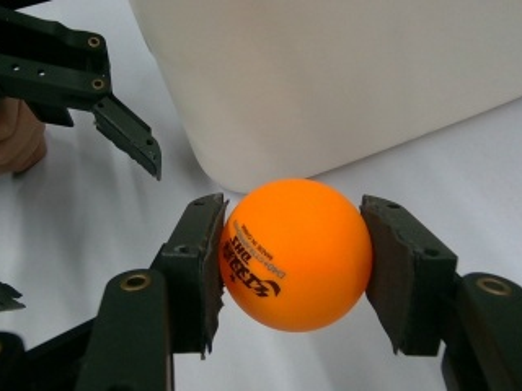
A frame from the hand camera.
- I'm about to grab the orange ball. How wide is it?
- About 0.032 meters.
- What's the depth to the orange ball?
- About 0.070 meters.
